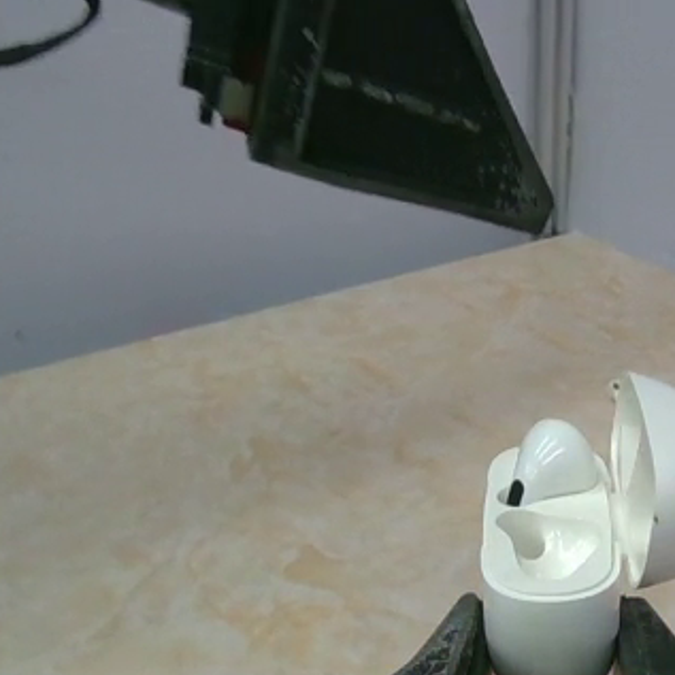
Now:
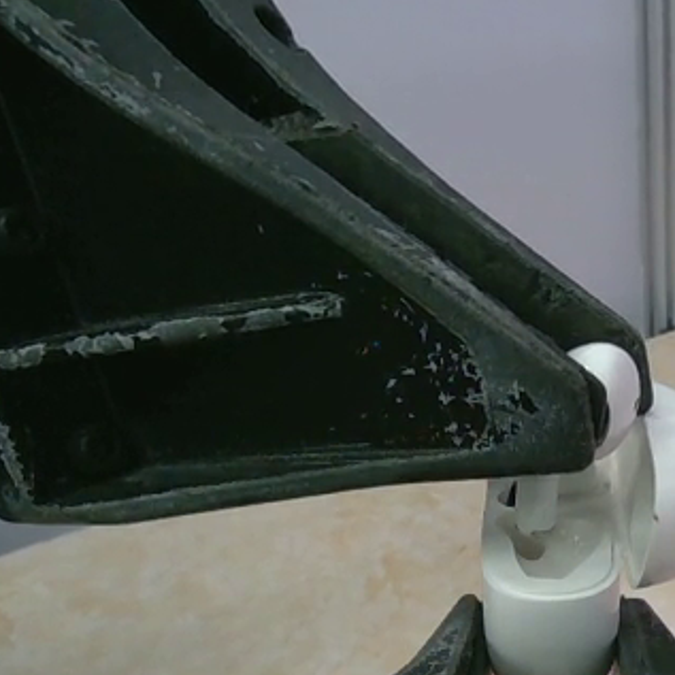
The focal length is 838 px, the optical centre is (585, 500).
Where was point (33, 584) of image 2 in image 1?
out of view
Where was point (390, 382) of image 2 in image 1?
moved
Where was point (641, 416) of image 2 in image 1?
moved
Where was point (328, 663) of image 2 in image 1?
[189, 540]
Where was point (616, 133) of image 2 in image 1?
[505, 18]
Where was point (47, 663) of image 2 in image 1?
out of view
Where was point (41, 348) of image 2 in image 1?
moved
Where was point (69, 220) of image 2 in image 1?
moved
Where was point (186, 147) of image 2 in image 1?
moved
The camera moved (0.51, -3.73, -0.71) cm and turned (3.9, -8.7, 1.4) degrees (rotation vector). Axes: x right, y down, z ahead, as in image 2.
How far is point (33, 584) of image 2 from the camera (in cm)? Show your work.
Match in image 1: out of view, so can't triangulate
Depth ≈ 57.3 cm
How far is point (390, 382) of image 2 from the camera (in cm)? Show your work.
Match in image 1: it moved, so can't triangulate
Depth ≈ 10.7 cm
